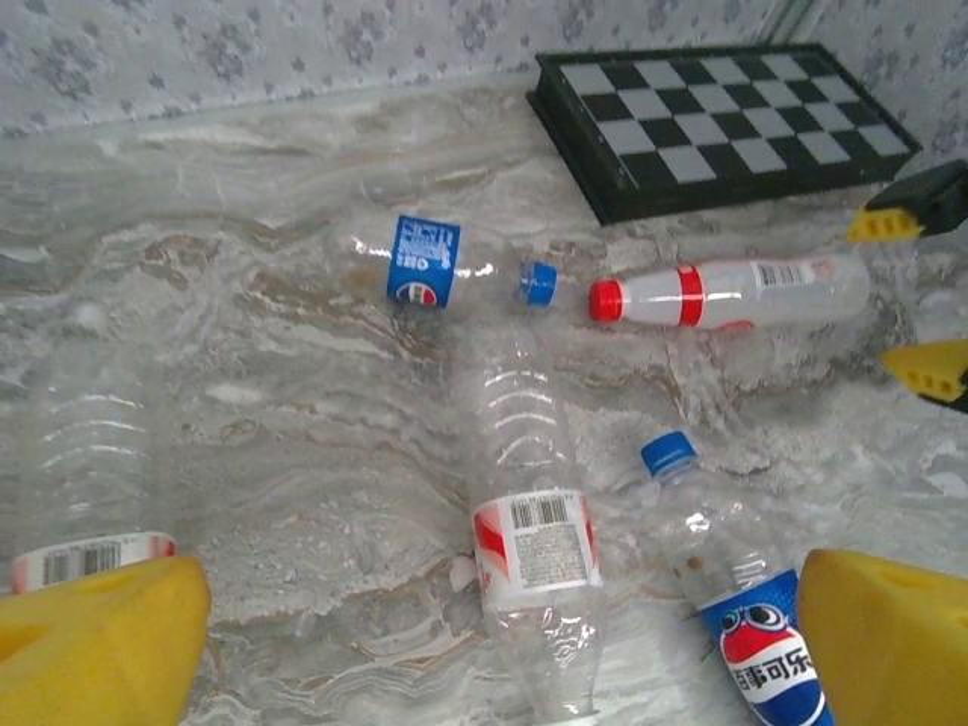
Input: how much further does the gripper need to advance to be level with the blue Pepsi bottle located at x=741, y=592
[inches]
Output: 6.2 in.
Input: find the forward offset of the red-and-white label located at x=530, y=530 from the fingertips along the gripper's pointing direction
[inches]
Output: 6.3 in.
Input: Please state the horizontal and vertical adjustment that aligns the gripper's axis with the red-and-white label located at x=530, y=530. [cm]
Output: Right 1.6 cm, then down 12.9 cm.
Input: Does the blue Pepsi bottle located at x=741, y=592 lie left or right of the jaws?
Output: Right.
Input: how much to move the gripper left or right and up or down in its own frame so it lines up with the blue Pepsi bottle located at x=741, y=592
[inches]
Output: Right 5.0 in, then down 6.6 in.
